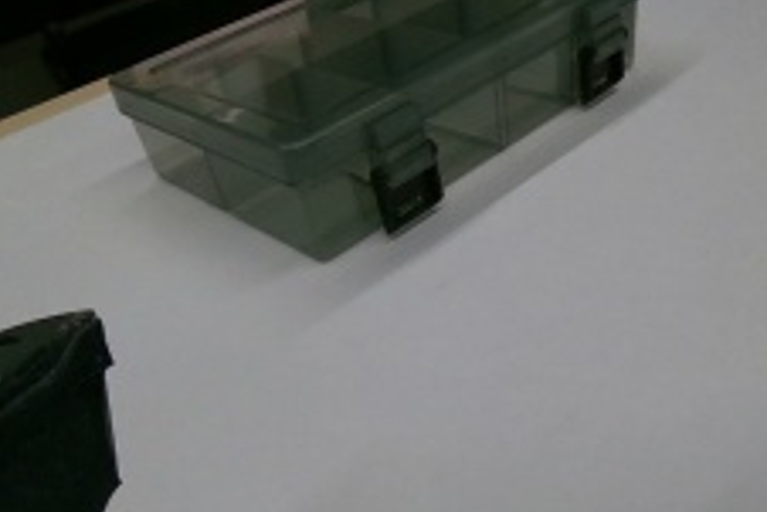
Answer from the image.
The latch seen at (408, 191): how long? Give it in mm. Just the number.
39
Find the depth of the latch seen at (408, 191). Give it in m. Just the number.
0.262
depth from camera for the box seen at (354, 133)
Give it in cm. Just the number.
24.0
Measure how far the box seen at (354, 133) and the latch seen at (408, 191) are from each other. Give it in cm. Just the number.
3.1
